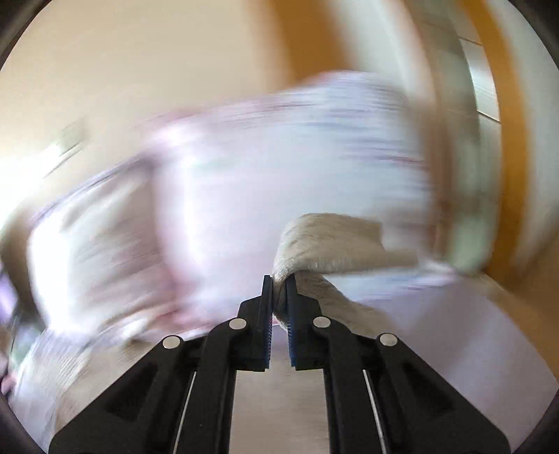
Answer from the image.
Estimate how far from the lens the surface at [287, 356] is. [millimeters]
Answer:
256
Find the distance between the surface at [378, 188] and the camera. [millimeters]
Answer:
249
Is the surface at [141, 377] or the surface at [290, 130] the nearer one?
Answer:
surface at [141, 377]
Quick one: depth of the surface at [306, 162] (millimeters)?
Answer:
245
Depth reading at the surface at [334, 146] (millimeters)?
Answer:
242
From where this photo was taken, how far away is the surface at [217, 157] (millimeters)?
Answer:
260
Using depth, how far is the surface at [306, 162] from the surface at [287, 356] (millimeters)?
Answer:
254
